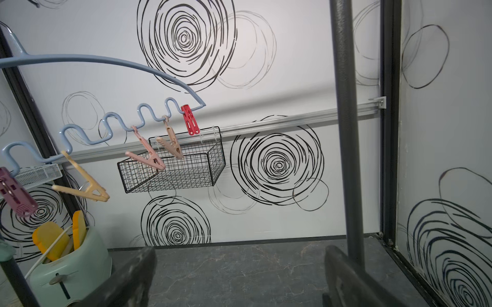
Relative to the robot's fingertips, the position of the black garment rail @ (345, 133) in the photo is higher.
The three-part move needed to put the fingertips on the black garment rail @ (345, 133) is 97 millimetres right, 32 millimetres up and 90 millimetres forward.
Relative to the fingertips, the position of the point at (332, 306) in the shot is lower.
